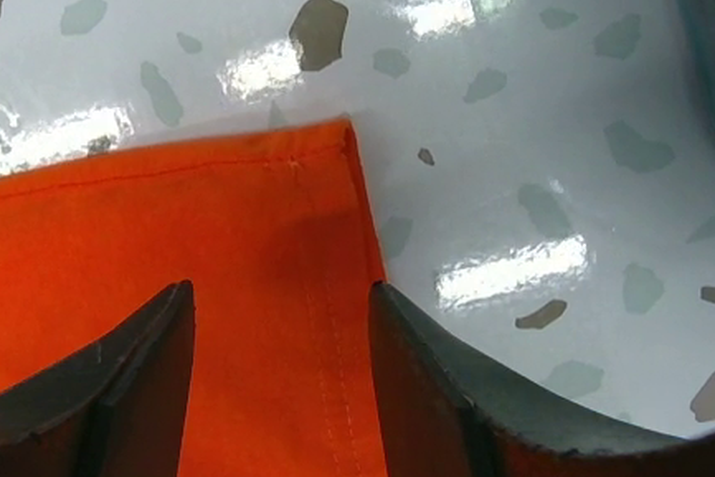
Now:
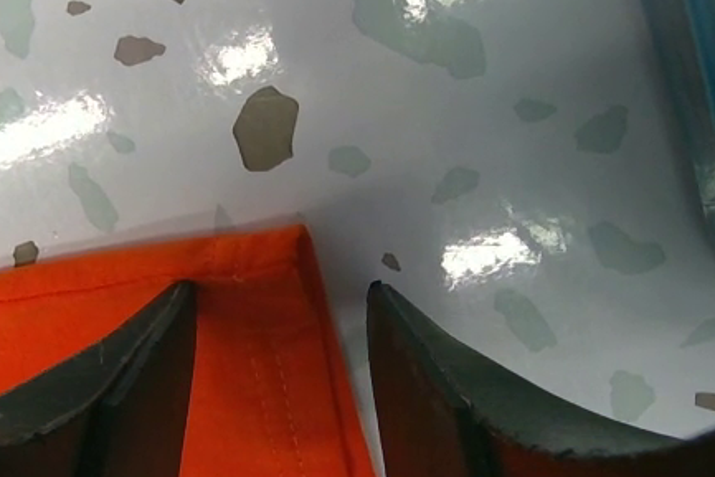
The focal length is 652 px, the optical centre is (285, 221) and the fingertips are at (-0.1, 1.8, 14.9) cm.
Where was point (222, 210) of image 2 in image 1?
[276, 106]
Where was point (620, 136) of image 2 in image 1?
[633, 42]
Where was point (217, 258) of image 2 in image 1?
[272, 147]
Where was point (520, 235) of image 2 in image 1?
[543, 133]
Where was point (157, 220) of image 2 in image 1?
[218, 115]
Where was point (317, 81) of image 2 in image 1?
out of view
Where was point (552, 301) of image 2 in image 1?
[571, 196]
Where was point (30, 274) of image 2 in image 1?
[102, 162]
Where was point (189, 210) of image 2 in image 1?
[247, 105]
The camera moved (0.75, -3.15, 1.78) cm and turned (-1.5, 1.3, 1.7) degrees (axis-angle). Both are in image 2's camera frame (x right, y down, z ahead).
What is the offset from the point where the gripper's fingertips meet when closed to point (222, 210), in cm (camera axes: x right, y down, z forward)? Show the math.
In image 1: (276, 106)
Lens distortion: small
With the camera's turn undone = (276, 106) rotated by (1.5, -1.3, -1.7) degrees = (257, 89)
Shift in y = 89 - 210 = -121 px
Pixels from centre = 89 - 221 = -132 px
Depth = (focal length × move down - pixels from centre × move ahead) / shift = (652 × (-3.15) - (-132) × 1.78) / (-121) = (-2053.8 - (-234.96)) / (-121) = -1818.84 / (-121) = 15.0 cm
Right of the camera = (x - centre x) × depth / focal length = (222 - 285) × 15.0 / 652 = -1.4 cm
Down from the camera = (y - centre y) × depth / focal length = (210 - 221) × 15.0 / 652 = -0.3 cm
From the fingertips = (right, down, depth) - fingertips = (-1.4, -0.3, 15.0) - (-0.1, 1.8, 14.9) = (-1.3, -2.1, 0.1) cm
If I closed now, would that point be between the fingertips? no
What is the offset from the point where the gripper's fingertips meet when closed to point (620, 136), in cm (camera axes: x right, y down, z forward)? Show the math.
In image 1: (633, 42)
Lens distortion: small
With the camera's turn undone = (633, 42) rotated by (1.5, -1.3, -1.7) degrees = (611, 16)
Shift in y = 16 - 136 = -120 px
Pixels from centre = 16 - 221 = -205 px
Depth = (focal length × move down - pixels from centre × move ahead) / shift = (652 × (-3.15) - (-205) × 1.78) / (-120) = (-2053.8 - (-364.9)) / (-120) = -1688.9 / (-120) = 14.1 cm
Right of the camera = (x - centre x) × depth / focal length = (620 - 285) × 14.1 / 652 = 7.2 cm
Down from the camera = (y - centre y) × depth / focal length = (136 - 221) × 14.1 / 652 = -1.8 cm
From the fingertips = (right, down, depth) - fingertips = (7.2, -1.8, 14.1) - (-0.1, 1.8, 14.9) = (7.3, -3.6, -0.8) cm
If I closed now, would that point be between the fingertips? no
